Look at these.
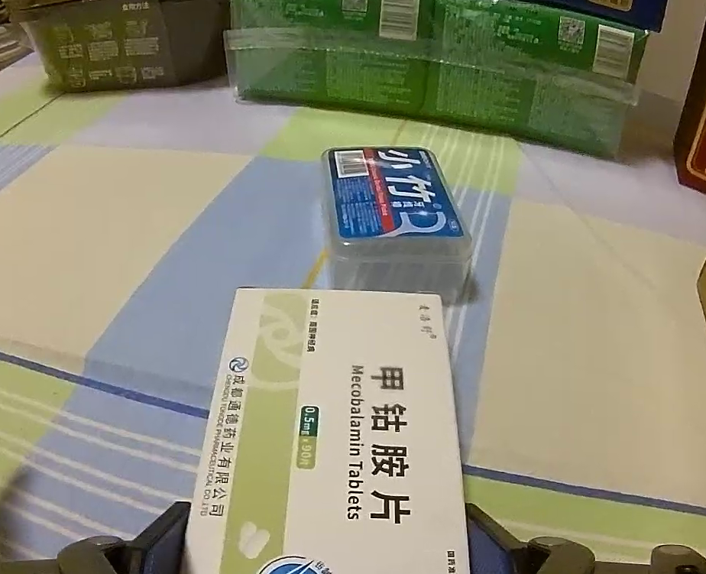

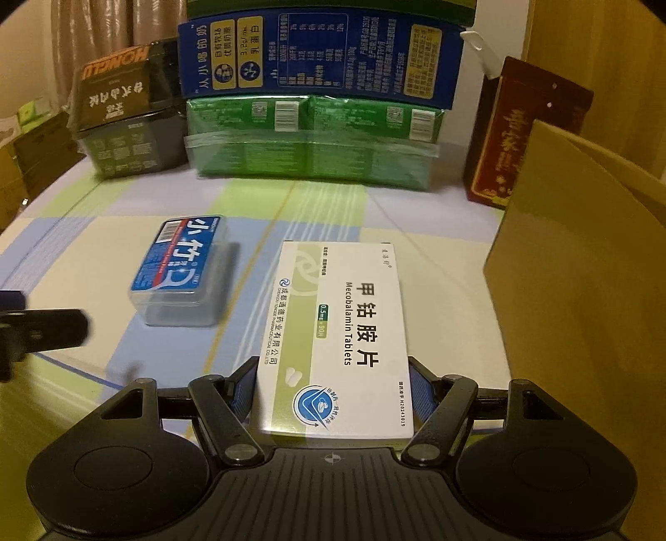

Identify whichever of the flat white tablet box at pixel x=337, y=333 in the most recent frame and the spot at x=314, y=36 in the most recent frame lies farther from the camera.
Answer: The spot at x=314, y=36 in the most recent frame.
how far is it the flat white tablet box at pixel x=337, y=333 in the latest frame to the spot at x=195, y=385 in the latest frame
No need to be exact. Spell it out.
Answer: Sixty-nine millimetres.
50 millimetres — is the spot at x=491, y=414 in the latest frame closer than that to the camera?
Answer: No.
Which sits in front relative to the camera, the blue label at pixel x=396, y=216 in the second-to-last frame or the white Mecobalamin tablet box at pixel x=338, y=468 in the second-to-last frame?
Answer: The white Mecobalamin tablet box.
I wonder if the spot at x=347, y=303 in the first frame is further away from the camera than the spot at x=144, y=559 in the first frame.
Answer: Yes.
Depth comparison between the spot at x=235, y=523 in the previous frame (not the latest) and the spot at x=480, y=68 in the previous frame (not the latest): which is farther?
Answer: The spot at x=480, y=68 in the previous frame (not the latest).
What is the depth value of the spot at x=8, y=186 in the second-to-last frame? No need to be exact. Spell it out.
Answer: Three hundred nine millimetres.
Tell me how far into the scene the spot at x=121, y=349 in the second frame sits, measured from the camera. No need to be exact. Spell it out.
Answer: One hundred sixty-seven millimetres.
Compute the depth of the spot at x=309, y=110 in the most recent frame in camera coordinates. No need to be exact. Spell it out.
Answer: Two hundred sixty-three millimetres.
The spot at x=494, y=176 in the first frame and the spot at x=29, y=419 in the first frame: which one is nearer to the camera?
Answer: The spot at x=29, y=419 in the first frame.
